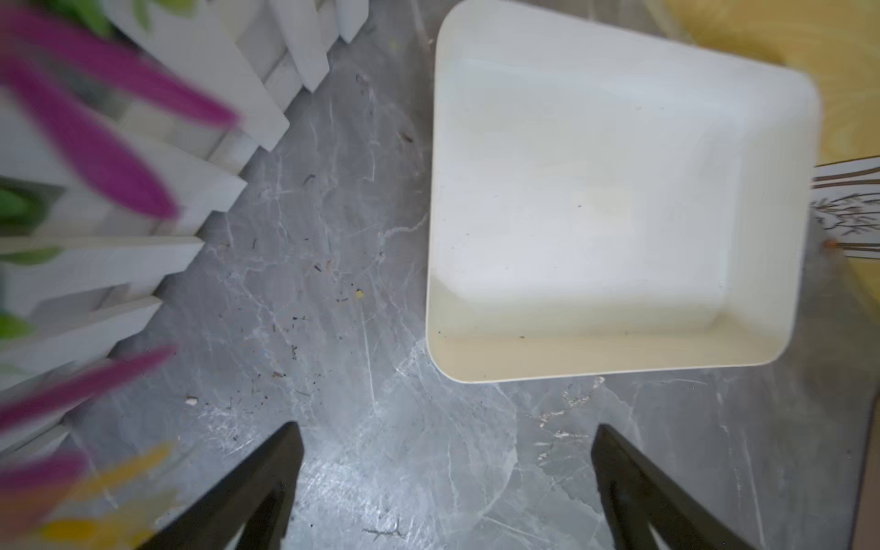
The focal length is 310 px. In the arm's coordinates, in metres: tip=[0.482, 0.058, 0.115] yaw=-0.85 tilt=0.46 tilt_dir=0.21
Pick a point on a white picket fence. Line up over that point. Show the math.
White picket fence: pixel (249, 48)
Spot straight below the gripper: (401, 339)
Error right in the picture ≈ -0.062 m
Error up in the picture ≈ 0.126 m
Picture right, in the arm's axes = (cos(yaw), sin(yaw)) = (cos(-0.85), sin(-0.85)) = (0.660, -0.751)
Picture up, in the arm's axes = (-sin(yaw), cos(yaw)) = (0.751, 0.660)
Move = error right · picture right + error up · picture up = -0.062 · (0.660, -0.751) + 0.126 · (0.751, 0.660) = (0.054, 0.130) m
New position = tip + move = (0.482, 0.058) + (0.054, 0.130) = (0.536, 0.188) m
Distance to move = √(0.054² + 0.130²) = 0.141 m
Lined up to begin with (within 0.02 m)? 0.141 ≥ 0.02, so no
